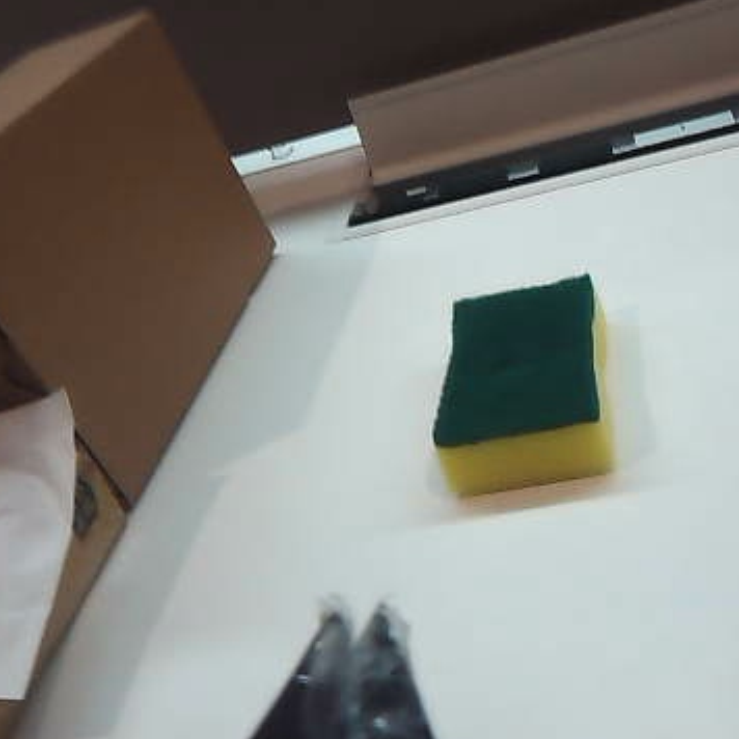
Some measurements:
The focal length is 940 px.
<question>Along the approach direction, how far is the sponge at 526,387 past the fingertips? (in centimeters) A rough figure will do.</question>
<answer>25 cm</answer>
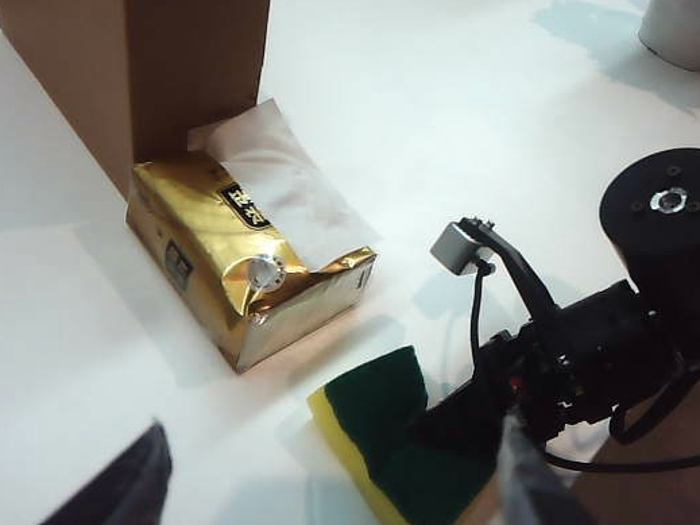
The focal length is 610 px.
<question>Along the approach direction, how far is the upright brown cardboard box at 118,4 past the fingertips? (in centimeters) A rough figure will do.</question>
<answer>26 cm</answer>
